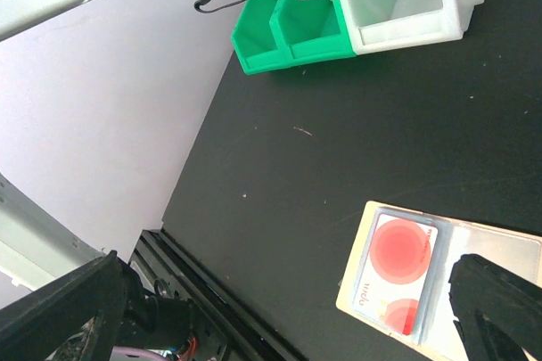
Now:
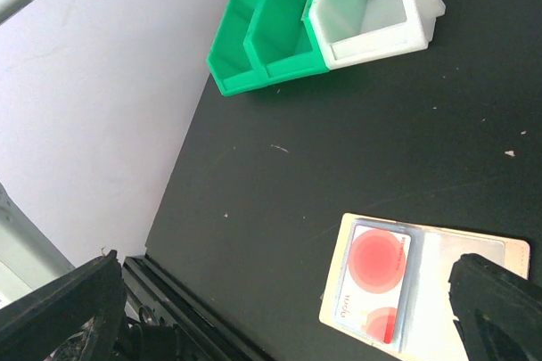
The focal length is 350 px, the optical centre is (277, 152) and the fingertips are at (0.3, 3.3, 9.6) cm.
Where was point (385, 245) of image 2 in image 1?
[410, 236]
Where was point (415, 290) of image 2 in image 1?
[440, 283]
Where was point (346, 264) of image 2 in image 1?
[367, 252]
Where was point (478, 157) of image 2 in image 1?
[517, 151]
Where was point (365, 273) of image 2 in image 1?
[386, 262]
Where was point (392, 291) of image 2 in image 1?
[415, 283]
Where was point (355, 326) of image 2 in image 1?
[373, 315]
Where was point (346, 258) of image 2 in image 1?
[367, 246]
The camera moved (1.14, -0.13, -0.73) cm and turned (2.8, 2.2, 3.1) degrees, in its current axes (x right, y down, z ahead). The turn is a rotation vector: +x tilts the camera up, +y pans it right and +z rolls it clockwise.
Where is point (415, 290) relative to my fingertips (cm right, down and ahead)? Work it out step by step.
In image 1: (440, 283)
Lens distortion: small
With the camera's turn undone = (440, 283) rotated by (-2.8, -2.2, -3.1) degrees = (434, 292)
Disparity in x = 434 - 415 = 19 px
Pixels from centre = 434 - 277 = 157 px
Depth = (focal length × move right - pixels from centre × move ahead) / disparity = (350 × 1.14 - 157 × (-0.73)) / 19 = (399 - (-114.61)) / 19 = 513.61 / 19 = 27.0 cm
Right of the camera ≈ 10.8 cm
Down from the camera ≈ 10.8 cm
Offset = (right, down, depth) - fingertips = (10.8, 10.8, 27.0) - (0.3, 3.3, 9.6) = (10.5, 7.5, 17.4) cm
Would the fingertips close on that exact spot? no
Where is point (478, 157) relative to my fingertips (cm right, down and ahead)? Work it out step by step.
In image 1: (517, 151)
Lens distortion: small
With the camera's turn undone = (517, 151) rotated by (-2.8, -2.2, -3.1) degrees = (498, 156)
Disparity in x = 498 - 478 = 20 px
Pixels from centre = 498 - 277 = 221 px
Depth = (focal length × move right - pixels from centre × move ahead) / disparity = (350 × 1.14 - 221 × (-0.73)) / 20 = (399 - (-161.33)) / 20 = 560.33 / 20 = 28.0 cm
Right of the camera ≈ 16.3 cm
Down from the camera ≈ 0.4 cm
Offset = (right, down, depth) - fingertips = (16.3, 0.4, 28.0) - (0.3, 3.3, 9.6) = (16.0, -2.9, 18.4) cm
Would the fingertips close on that exact spot? no
